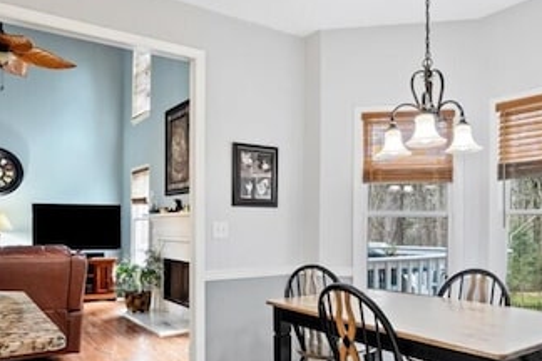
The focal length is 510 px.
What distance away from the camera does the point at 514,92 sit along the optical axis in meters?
3.49

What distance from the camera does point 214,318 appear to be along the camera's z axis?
12.1ft

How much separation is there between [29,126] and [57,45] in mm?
1351

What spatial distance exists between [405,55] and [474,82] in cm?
56

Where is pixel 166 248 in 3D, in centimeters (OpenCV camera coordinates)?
(-132, 89, 665)

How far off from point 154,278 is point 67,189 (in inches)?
102

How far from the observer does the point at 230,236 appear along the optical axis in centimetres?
382

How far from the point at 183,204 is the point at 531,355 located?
4948 mm

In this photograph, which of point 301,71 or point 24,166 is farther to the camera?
point 24,166

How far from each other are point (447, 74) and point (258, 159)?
1.57m

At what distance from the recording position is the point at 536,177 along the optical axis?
3.33 metres

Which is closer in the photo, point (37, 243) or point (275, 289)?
point (275, 289)

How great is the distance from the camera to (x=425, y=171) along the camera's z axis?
150 inches

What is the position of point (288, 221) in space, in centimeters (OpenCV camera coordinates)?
(15, 34, 410)

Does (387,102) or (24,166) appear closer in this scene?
(387,102)

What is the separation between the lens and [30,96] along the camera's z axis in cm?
827

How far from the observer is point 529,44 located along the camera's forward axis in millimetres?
3429

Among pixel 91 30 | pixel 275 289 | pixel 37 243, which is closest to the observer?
pixel 91 30

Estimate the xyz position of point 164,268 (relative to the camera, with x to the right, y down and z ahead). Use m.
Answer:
(-1.35, 1.15, 6.70)

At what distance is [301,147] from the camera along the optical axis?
166 inches

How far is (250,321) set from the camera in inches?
151

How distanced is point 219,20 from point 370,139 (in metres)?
1.41

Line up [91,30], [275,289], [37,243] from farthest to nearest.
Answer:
[37,243] → [275,289] → [91,30]
